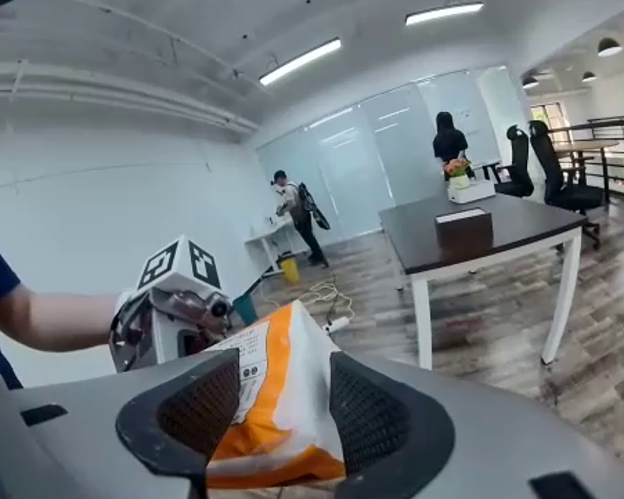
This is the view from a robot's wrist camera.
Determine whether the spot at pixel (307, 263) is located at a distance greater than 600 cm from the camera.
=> nope
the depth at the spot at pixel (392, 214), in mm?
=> About 1464 mm from the camera.
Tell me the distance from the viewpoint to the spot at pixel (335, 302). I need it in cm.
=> The depth is 205 cm.
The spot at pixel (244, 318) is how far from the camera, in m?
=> Somewhere near 2.15 m.
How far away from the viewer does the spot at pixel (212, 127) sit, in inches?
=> 118 in or so.
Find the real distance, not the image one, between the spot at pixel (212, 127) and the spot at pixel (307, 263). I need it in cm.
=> 285 cm or so.
